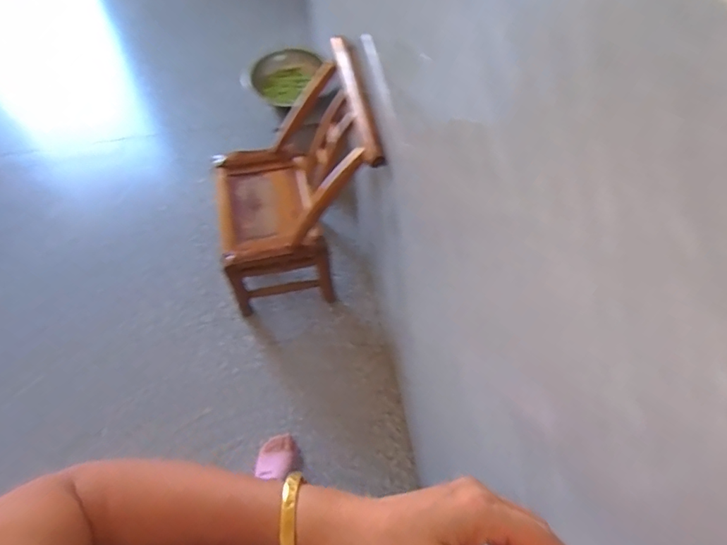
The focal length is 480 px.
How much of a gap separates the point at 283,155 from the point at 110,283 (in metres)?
0.657

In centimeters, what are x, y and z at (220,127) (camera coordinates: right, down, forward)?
(-53.2, -53.8, 173.7)

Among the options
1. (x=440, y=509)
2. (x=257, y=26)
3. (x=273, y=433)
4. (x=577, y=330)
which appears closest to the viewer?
(x=440, y=509)

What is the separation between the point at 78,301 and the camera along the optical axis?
4.577ft

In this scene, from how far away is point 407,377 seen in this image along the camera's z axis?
51.21 inches

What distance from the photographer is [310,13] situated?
6.003 feet

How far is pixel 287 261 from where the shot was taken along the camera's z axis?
46.31 inches

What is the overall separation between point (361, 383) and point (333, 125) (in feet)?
2.212

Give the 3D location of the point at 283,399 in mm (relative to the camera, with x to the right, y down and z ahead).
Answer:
(-211, 331, 1267)

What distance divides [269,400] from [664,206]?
1151 mm

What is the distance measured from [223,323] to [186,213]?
0.413m

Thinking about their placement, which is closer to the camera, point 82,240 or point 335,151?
point 335,151

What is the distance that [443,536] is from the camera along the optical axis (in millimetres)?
269

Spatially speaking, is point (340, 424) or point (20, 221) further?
point (20, 221)

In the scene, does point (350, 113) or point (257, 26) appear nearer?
point (350, 113)

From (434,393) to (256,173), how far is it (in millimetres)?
744

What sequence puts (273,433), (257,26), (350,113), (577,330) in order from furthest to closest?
(257,26)
(273,433)
(350,113)
(577,330)

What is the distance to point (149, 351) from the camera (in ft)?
4.301

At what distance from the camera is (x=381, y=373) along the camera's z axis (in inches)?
51.65

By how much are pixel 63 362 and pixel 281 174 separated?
2.581 ft

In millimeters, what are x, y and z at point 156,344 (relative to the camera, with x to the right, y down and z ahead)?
(-575, 198, 1319)

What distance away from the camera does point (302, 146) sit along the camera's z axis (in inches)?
51.30

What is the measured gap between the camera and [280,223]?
1.183 meters
